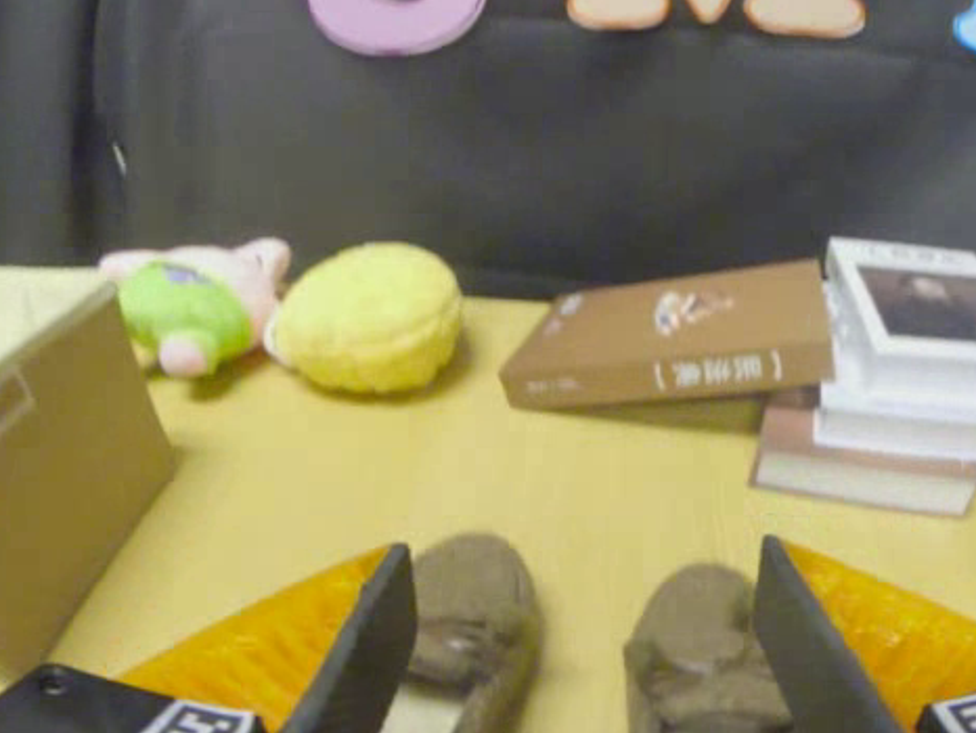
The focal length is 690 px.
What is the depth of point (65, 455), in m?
0.30
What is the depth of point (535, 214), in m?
0.86
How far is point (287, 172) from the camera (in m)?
0.87
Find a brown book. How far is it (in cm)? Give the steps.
Position in the image: (711, 334)
Endpoints: (504, 366), (827, 320)
Apparent span = √((827 - 504)² + (366 - 320)²) = 326 px
True span ≈ 25.8 cm
Depth = focal length × true span / apparent span = 690 × 25.8 / 326 = 54.6 cm
